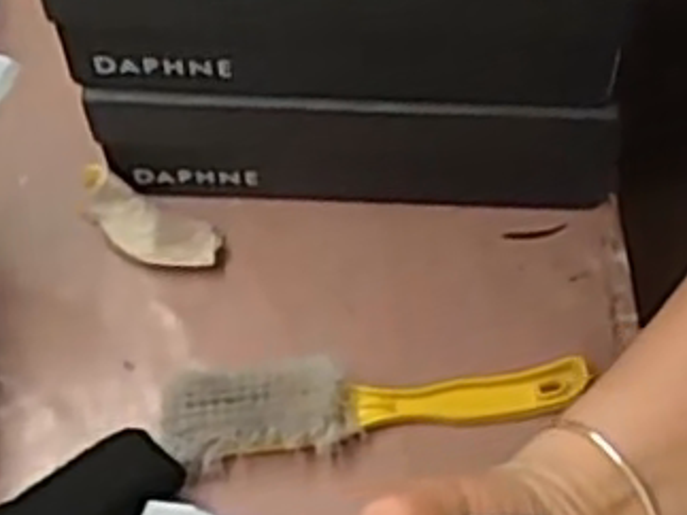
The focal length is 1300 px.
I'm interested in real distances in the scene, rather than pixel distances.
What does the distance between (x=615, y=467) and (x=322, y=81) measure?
1.116ft

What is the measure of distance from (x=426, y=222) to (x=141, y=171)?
0.561 feet

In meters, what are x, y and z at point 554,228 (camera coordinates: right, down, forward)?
(0.128, -0.018, 0.784)

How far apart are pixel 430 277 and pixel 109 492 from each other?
223 millimetres

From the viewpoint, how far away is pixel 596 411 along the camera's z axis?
0.437 m

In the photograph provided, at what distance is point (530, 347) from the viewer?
2.395 feet

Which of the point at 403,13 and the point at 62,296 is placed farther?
the point at 62,296

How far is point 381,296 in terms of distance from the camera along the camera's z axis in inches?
29.64

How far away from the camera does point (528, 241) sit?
0.778m

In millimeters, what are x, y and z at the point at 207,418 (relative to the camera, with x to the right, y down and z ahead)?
(-71, 85, 692)

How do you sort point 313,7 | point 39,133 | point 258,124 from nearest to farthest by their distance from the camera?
point 313,7 → point 258,124 → point 39,133

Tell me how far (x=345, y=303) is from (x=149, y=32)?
186 mm

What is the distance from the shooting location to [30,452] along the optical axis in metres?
0.710

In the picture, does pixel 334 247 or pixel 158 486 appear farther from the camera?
pixel 334 247

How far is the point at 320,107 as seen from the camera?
722mm

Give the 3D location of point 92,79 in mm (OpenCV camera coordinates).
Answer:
(-135, -96, 717)

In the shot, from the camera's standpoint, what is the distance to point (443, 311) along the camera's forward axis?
0.746 m

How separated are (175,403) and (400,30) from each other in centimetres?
22.8

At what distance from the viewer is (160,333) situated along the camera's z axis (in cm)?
75.8

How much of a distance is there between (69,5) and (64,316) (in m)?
0.193

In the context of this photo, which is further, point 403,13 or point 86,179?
point 86,179

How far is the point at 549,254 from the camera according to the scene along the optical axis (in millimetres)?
770

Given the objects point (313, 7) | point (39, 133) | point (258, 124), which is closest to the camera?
point (313, 7)
